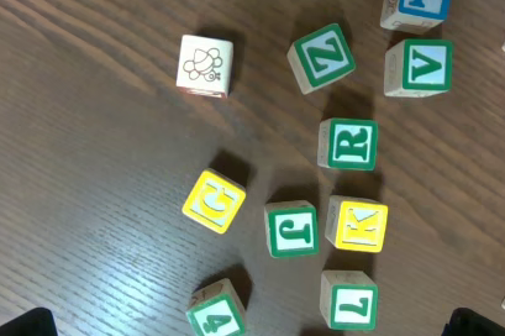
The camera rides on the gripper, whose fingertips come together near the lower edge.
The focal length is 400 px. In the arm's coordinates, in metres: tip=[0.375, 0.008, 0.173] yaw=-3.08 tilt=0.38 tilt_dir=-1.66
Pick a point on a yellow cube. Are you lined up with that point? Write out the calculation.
Yellow cube: pixel (215, 198)
Where the gripper would land: (231, 226)
Gap right in the image ≈ -0.010 m
Gap up in the image ≈ 0.018 m
Image right, in the arm's axes = (cos(yaw), sin(yaw)) = (cos(-3.08), sin(-3.08)) = (-0.998, -0.062)
Image up, in the arm's axes = (-sin(yaw), cos(yaw)) = (0.062, -0.998)
Move = gap right * image right + gap up * image up = -0.010 * (-0.998, -0.062) + 0.018 * (0.062, -0.998) = (0.011, -0.017) m
Goal = tip + move = (0.375, 0.008) + (0.011, -0.017) = (0.386, -0.009) m
Distance to move = sqrt(0.011^2 + (-0.017)^2) = 0.02025 m
Lined up (within 0.02 m)? 0.02025 >= 0.02, so no
